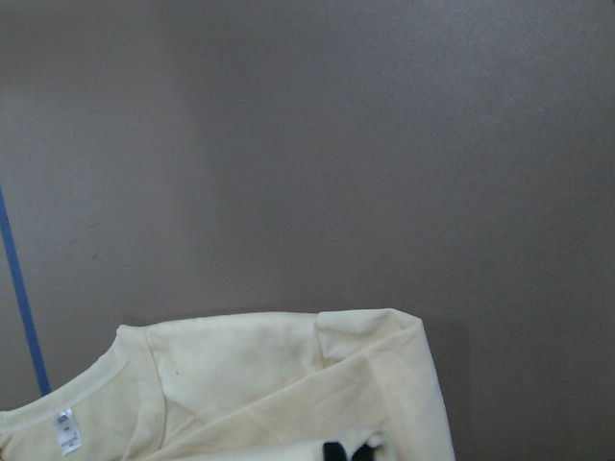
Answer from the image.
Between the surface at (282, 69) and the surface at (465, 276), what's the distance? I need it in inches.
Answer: 5.9
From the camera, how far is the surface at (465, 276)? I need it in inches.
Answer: 8.5
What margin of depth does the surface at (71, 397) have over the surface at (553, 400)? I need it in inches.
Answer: 3.9
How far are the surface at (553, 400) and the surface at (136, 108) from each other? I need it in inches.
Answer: 11.3
